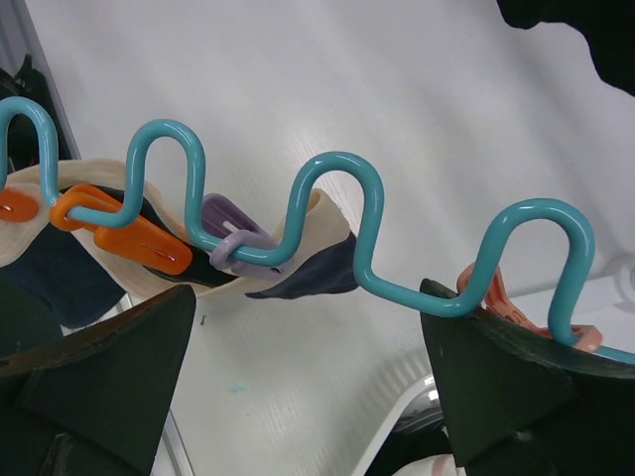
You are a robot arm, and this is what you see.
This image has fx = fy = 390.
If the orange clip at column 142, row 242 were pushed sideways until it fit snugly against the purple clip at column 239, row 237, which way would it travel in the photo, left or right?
Right
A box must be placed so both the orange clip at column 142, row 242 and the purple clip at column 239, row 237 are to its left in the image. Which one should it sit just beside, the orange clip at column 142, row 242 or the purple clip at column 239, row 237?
The purple clip
